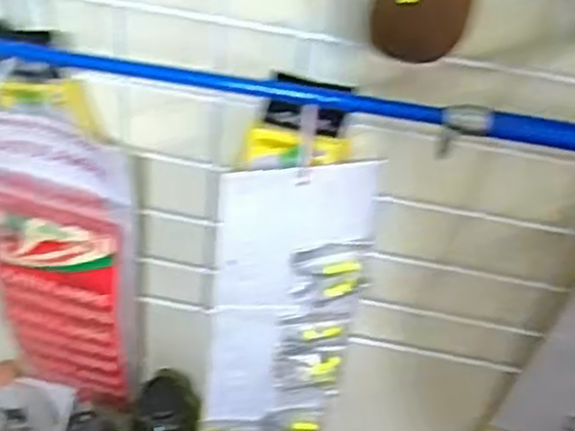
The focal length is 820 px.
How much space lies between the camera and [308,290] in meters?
0.56

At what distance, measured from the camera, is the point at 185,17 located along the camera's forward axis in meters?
0.45

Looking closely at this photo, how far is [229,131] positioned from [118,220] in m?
0.10

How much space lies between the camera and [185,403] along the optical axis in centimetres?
75.3

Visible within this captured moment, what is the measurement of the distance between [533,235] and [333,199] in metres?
0.13

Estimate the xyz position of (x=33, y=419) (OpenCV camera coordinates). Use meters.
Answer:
(-0.252, 0.201, 0.797)

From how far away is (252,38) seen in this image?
0.46 m

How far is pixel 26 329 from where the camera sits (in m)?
0.67

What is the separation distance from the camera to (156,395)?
0.75 meters

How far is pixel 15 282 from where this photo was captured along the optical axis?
613 millimetres

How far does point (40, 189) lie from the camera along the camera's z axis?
0.55 m

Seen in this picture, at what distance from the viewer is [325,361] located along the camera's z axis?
0.62m

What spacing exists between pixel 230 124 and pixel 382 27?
0.433 feet

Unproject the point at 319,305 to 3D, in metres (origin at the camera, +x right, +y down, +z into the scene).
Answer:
(0.022, 0.063, 0.578)

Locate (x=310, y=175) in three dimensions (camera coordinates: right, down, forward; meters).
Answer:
(0.013, -0.024, 0.485)

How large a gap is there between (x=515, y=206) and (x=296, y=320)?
0.17 metres
